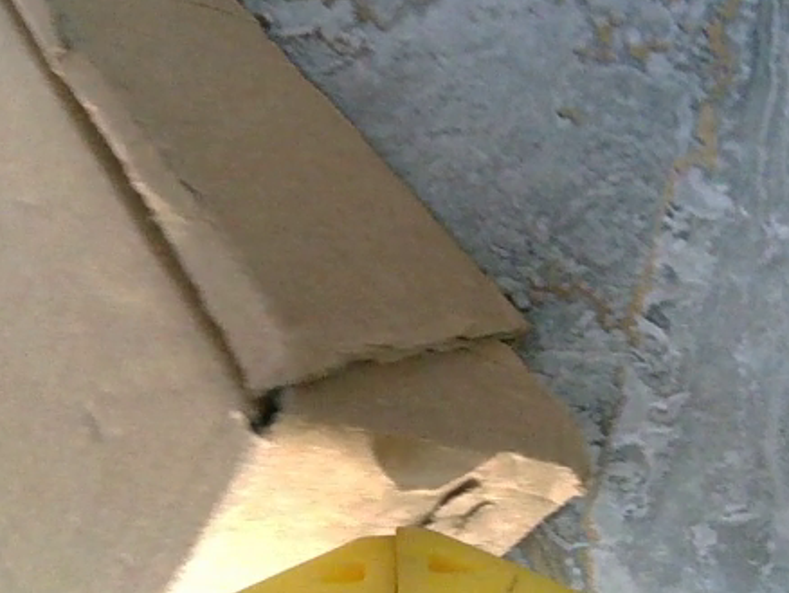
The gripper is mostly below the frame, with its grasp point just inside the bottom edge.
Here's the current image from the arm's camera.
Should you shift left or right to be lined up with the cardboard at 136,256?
left

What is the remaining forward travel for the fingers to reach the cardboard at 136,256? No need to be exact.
2 cm

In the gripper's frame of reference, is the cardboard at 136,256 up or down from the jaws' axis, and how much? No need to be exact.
4 cm up

